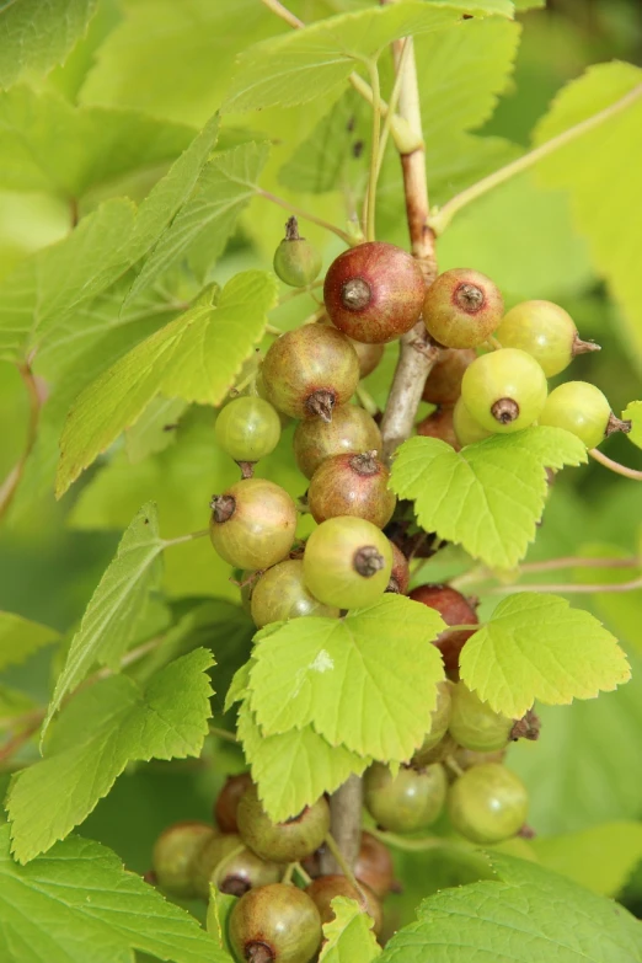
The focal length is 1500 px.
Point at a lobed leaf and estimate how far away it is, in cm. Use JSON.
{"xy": [540, 654], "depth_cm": 17.9}
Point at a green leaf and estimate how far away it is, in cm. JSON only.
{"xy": [113, 606], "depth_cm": 18.9}
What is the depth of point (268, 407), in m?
0.187
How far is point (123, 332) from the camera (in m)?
0.223
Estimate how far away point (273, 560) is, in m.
0.183
